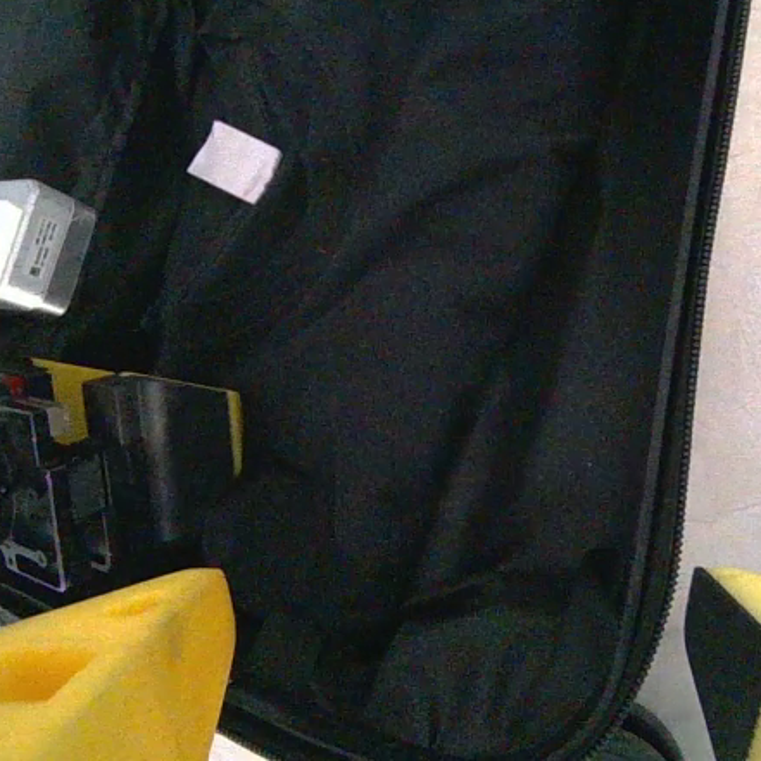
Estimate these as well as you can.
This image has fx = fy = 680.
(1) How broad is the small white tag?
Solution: 3 centimeters
